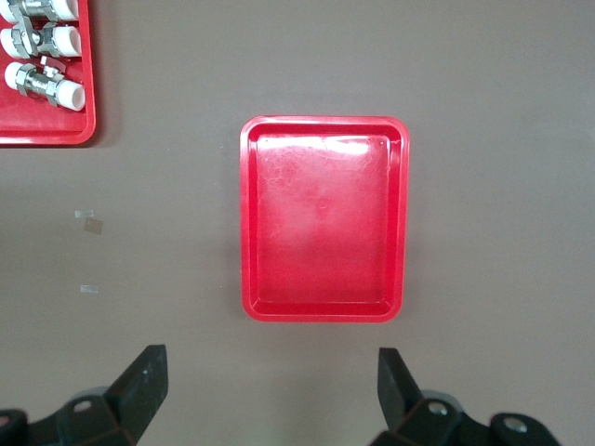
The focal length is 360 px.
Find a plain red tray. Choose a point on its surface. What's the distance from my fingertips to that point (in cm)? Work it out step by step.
Where the fingertips would meet: at (276, 355), depth ≈ 16.4 cm
Plain red tray: at (323, 186), depth ≈ 59.6 cm
Forward = object depth - fingertip depth = 59.6 - 16.4 = 43.2 cm
Right of the fingertips ≈ 4.9 cm
Down from the fingertips ≈ -12.3 cm
Total distance = √(forward² + right² + down²) = √(43.2² + 4.9² + (-12.3)²) = 45.2 cm
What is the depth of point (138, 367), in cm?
12.8
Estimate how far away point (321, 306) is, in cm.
61.6
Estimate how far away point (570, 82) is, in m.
0.572
